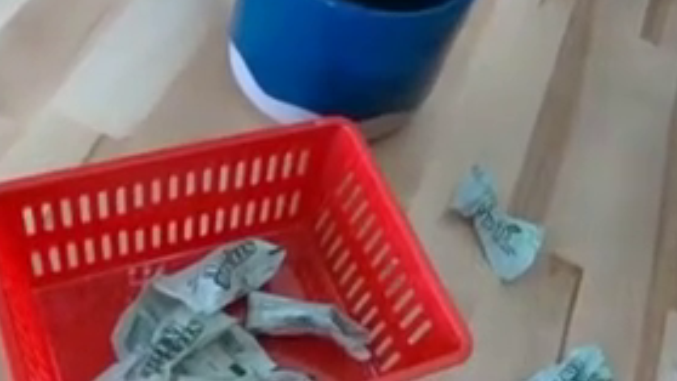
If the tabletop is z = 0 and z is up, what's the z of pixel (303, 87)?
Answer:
Its height is 0.03 m.
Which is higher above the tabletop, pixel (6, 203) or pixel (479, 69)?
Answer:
It's pixel (6, 203).
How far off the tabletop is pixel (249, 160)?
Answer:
Its height is 0.04 m.
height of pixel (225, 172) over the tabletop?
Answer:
It's 0.04 m up.
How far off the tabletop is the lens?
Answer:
The camera is at 0.29 m.
